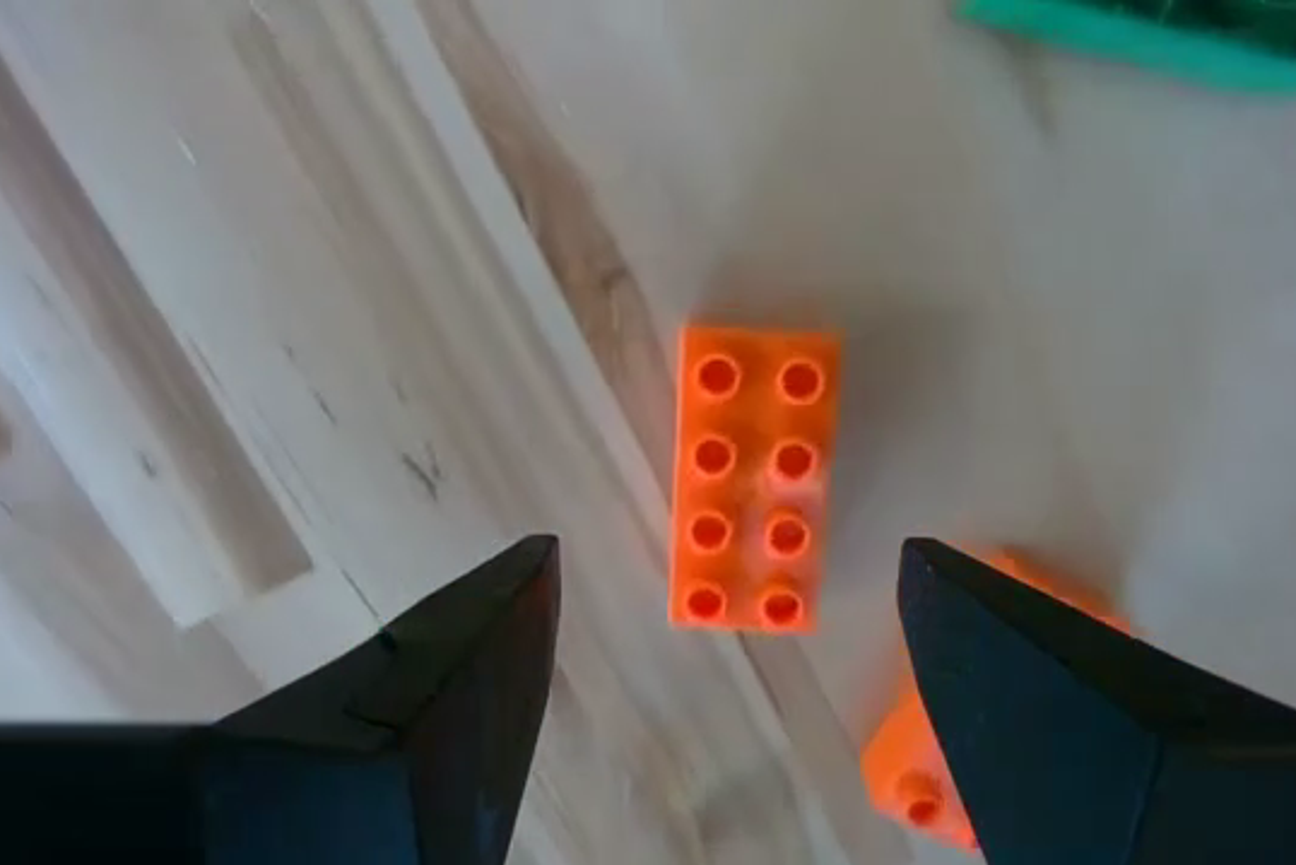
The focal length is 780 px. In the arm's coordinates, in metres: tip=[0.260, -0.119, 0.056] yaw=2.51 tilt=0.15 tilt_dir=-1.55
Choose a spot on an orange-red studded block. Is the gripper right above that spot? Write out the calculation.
Orange-red studded block: at (755, 374)
Where the gripper would land: (746, 478)
Error right in the picture: about 0.002 m
Error up in the picture: about 0.021 m
Picture right, in the arm's axes = (cos(yaw), sin(yaw)) = (cos(2.51), sin(2.51)) = (-0.807, 0.590)
Picture up, in the arm's axes = (-sin(yaw), cos(yaw)) = (-0.590, -0.807)
Move = error right * picture right + error up * picture up = 0.002 * (-0.807, 0.590) + 0.021 * (-0.590, -0.807) = (-0.014, -0.016) m
New position = tip + move = (0.260, -0.119) + (-0.014, -0.016) = (0.246, -0.135) m
Distance to move = sqrt((-0.014)^2 + (-0.016)^2) = 0.021 m
Lined up (within 0.02 m)? 0.021 >= 0.02, so no
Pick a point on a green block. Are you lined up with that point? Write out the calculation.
Green block: at (1236, 44)
Where the gripper would land: (746, 478)
Error right in the picture: about 0.085 m
Error up in the picture: about 0.081 m
Picture right, in the arm's axes = (cos(yaw), sin(yaw)) = (cos(2.51), sin(2.51)) = (-0.807, 0.590)
Picture up, in the arm's axes = (-sin(yaw), cos(yaw)) = (-0.590, -0.807)
Move = error right * picture right + error up * picture up = 0.085 * (-0.807, 0.590) + 0.081 * (-0.590, -0.807) = (-0.116, -0.015) m
New position = tip + move = (0.260, -0.119) + (-0.116, -0.015) = (0.144, -0.134) m
Distance to move = sqrt((-0.116)^2 + (-0.015)^2) = 0.117 m
Lined up (within 0.02 m)? 0.117 >= 0.02, so no
